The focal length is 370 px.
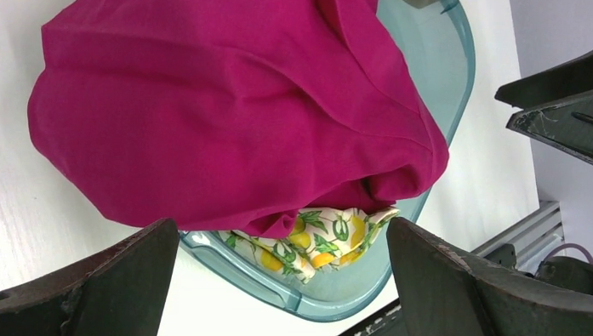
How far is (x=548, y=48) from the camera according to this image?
2.233 ft

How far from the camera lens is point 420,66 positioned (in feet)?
1.448

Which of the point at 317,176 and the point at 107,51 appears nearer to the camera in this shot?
the point at 107,51

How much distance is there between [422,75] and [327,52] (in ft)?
0.735

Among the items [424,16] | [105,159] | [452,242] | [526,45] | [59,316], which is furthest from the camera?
[526,45]

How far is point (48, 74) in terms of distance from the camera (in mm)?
213

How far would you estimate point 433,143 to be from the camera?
352mm

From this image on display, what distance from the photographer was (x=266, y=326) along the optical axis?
343mm

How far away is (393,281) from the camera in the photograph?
1.454 ft

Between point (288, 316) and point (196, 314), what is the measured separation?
0.315 ft

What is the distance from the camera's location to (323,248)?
29.7 cm

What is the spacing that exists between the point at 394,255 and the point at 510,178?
58.0cm

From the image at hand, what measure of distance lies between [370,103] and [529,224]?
0.517 metres

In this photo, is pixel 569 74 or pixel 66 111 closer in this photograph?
pixel 66 111

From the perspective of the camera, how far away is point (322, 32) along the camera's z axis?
0.251 metres

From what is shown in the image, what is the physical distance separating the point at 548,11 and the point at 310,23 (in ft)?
2.096

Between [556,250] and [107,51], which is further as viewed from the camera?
[556,250]

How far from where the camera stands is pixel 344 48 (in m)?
0.263

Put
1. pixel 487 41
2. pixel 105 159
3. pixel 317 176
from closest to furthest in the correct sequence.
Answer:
pixel 105 159, pixel 317 176, pixel 487 41

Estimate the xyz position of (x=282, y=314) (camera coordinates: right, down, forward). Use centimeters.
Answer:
(-1.4, 14.3, 35.4)

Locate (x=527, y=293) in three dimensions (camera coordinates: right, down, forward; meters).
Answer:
(0.046, 0.025, 0.073)

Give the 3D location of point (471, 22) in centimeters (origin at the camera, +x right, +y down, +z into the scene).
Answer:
(26.9, -22.4, 57.6)

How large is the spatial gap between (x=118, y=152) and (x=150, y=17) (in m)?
0.074
